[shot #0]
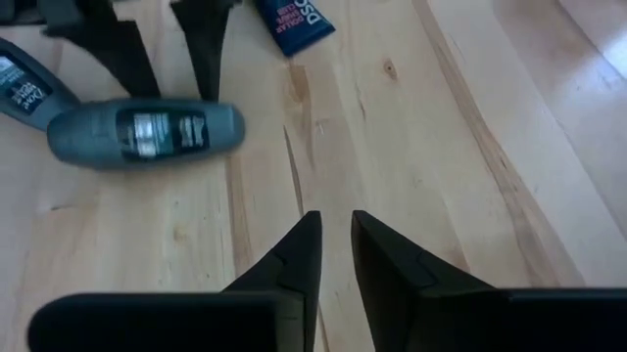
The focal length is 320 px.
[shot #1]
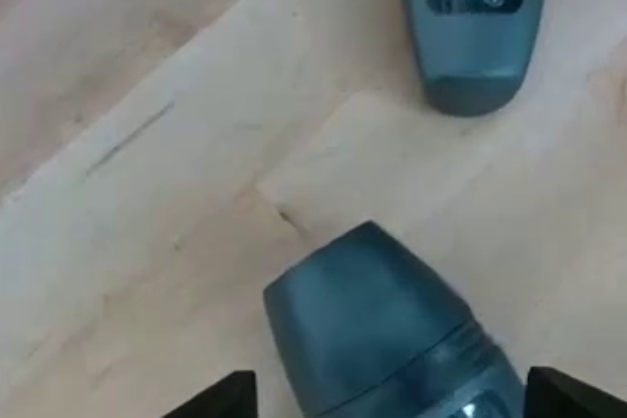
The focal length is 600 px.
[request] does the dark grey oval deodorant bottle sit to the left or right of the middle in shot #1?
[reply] right
